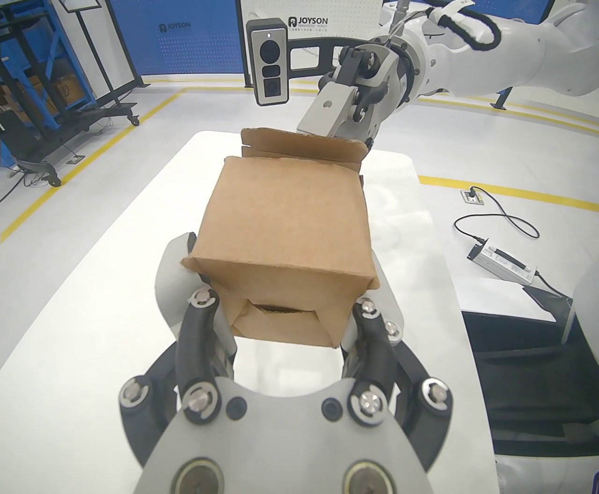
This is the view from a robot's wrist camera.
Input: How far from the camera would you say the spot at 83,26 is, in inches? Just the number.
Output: 74.5
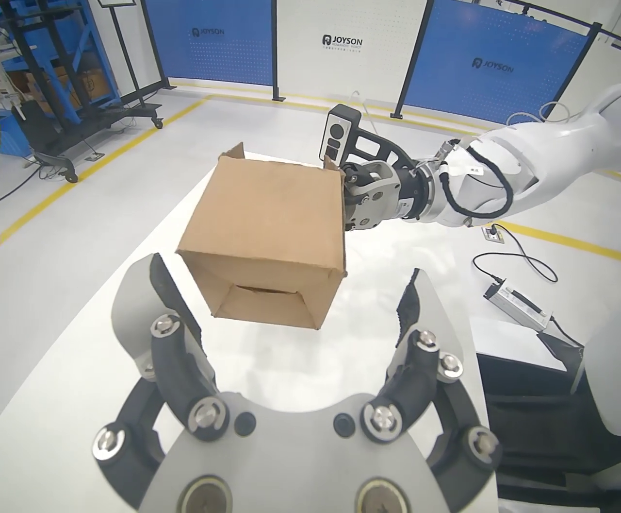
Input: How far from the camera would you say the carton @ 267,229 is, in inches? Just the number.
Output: 4.6
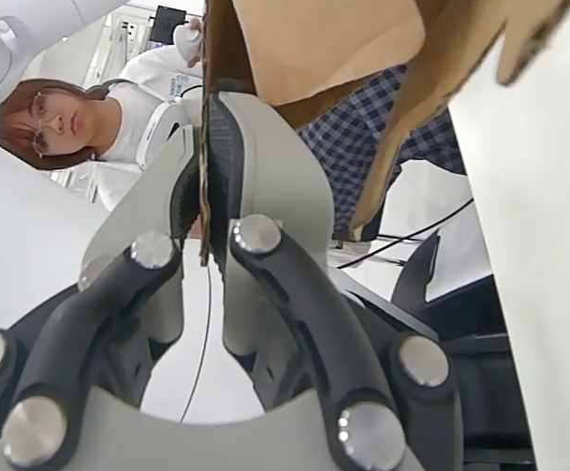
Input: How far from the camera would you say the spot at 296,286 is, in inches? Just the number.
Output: 3.2
